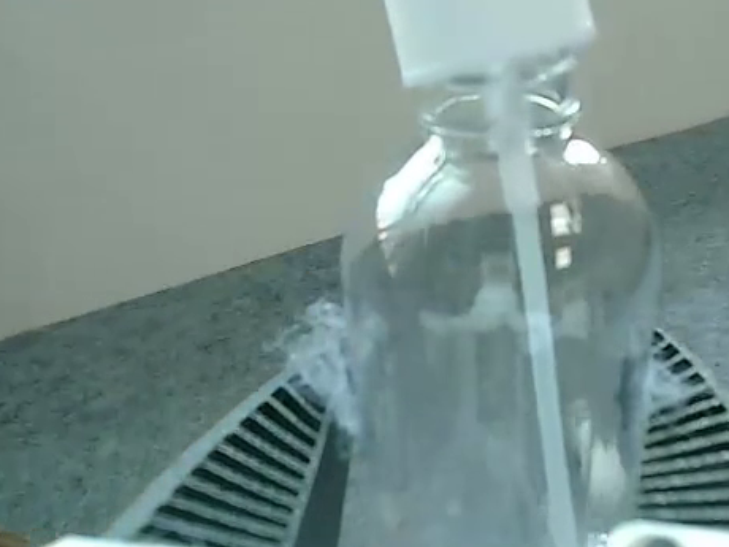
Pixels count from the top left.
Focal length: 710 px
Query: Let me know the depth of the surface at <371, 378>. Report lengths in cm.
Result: Looks like 12 centimetres.
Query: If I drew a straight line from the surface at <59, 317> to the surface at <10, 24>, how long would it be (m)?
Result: That's roughly 0.17 metres.
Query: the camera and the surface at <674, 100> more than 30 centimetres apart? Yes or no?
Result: Yes
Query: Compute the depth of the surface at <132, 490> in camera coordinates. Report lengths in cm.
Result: 32 centimetres or so.
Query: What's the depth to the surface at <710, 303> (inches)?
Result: It's 15 inches away.
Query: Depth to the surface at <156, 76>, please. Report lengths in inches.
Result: It's about 15 inches away.
